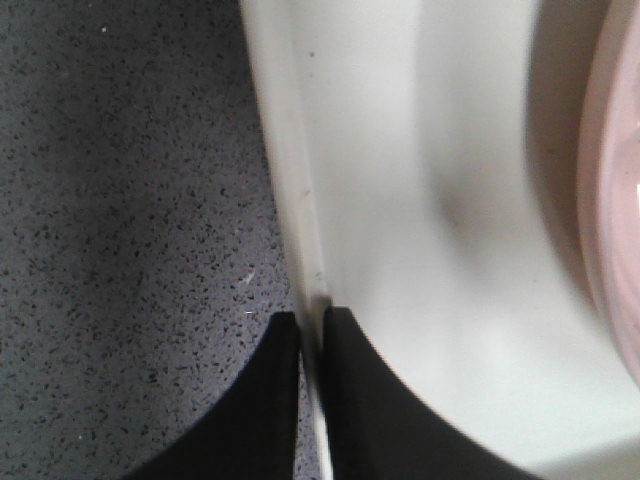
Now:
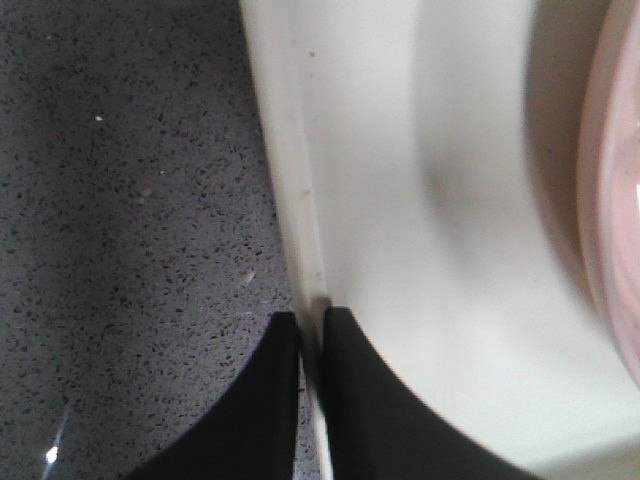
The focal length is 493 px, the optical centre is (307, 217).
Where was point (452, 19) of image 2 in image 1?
out of view
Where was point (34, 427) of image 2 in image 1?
[69, 156]
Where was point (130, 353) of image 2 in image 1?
[170, 93]
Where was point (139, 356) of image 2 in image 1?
[178, 98]
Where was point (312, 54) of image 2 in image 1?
moved
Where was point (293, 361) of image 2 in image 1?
on the gripper
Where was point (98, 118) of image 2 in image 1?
out of view
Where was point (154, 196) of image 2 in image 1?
out of view
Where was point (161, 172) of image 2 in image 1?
out of view
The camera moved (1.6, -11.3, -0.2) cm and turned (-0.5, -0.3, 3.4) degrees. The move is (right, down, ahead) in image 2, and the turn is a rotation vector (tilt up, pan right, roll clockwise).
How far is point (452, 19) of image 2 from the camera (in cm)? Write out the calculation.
Match in image 1: out of view, so can't triangulate
Estimated depth ≈ 11.9 cm
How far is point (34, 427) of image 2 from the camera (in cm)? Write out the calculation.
Match in image 1: (69, 156)
Lens distortion: small
With the camera's turn undone = (69, 156) rotated by (0.5, 0.3, -3.4) degrees = (69, 166)
Disparity in y = 166 − 427 = -261 px
Pixels from centre = 166 − 217 = -51 px
Depth = (focal length × move down − pixels from centre × move ahead) / disparity = (493 × (-11.3) − (-51) × (-0.2)) / (-261) = (-5570.9 − 10.2) / (-261) = -5581.1 / (-261) = 21.4 cm
